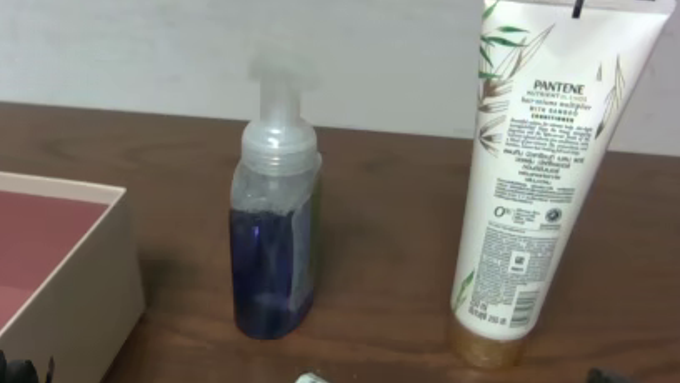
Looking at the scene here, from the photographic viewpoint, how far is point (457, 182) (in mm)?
524

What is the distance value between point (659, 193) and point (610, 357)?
25.4cm

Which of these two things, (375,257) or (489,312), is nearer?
(489,312)

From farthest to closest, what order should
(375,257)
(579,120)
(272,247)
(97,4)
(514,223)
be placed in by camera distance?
1. (97,4)
2. (375,257)
3. (272,247)
4. (514,223)
5. (579,120)

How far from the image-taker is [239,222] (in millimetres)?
294

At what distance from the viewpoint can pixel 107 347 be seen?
0.956ft

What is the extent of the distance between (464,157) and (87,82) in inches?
16.99

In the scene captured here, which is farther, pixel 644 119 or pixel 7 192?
pixel 644 119

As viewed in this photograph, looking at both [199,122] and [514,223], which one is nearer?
[514,223]

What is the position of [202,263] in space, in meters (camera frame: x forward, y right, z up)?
(0.389, -0.101, -0.053)

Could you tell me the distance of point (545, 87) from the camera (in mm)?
250

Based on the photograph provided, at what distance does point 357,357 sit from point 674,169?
1.438 feet

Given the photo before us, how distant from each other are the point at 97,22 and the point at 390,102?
331 mm

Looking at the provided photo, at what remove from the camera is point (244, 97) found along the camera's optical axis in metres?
0.607

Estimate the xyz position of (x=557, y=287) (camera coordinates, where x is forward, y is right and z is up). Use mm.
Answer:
(396, 156, -69)

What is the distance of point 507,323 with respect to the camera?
0.304m

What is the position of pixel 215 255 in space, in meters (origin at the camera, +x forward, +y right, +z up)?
(0.398, -0.093, -0.048)

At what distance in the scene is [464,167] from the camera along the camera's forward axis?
0.553 m

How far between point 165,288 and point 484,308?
0.208 m

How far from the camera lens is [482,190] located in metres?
0.281

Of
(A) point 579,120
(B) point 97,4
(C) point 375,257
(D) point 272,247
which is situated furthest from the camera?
(B) point 97,4

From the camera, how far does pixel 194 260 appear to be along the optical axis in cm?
39.2

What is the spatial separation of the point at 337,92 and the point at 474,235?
1.112ft
